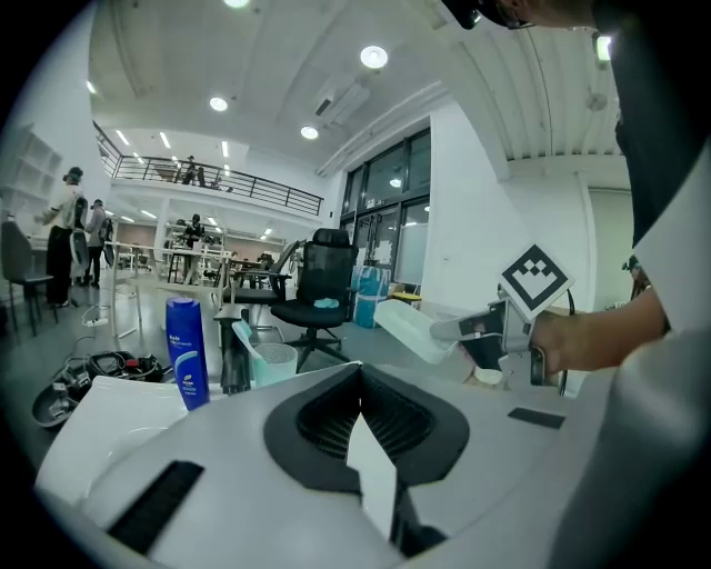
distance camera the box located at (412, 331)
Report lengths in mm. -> roughly 239 millimeters
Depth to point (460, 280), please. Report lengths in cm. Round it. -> roughly 217 centimeters
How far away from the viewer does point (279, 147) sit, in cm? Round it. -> roughly 440 centimeters
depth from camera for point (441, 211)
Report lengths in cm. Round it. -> roughly 243 centimeters
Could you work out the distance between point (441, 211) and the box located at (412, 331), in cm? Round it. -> roughly 283 centimeters
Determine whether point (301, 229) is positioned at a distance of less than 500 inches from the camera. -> yes
